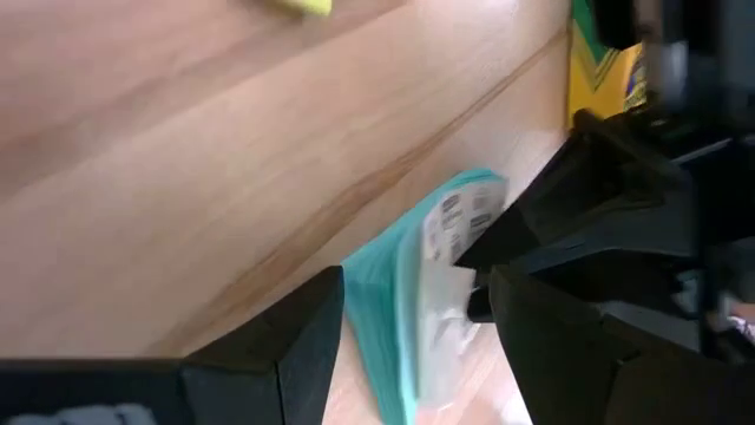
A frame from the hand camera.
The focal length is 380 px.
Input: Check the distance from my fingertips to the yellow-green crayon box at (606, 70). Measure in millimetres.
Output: 160 millimetres away.
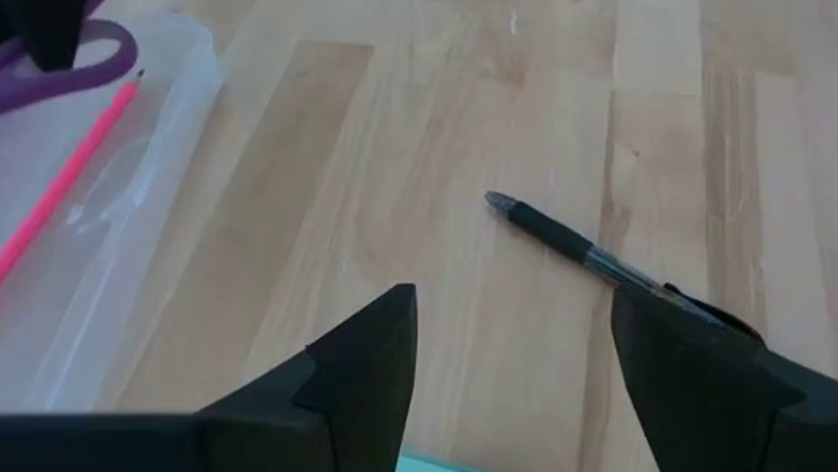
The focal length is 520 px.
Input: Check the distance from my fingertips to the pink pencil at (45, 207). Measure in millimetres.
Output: 265 millimetres away.
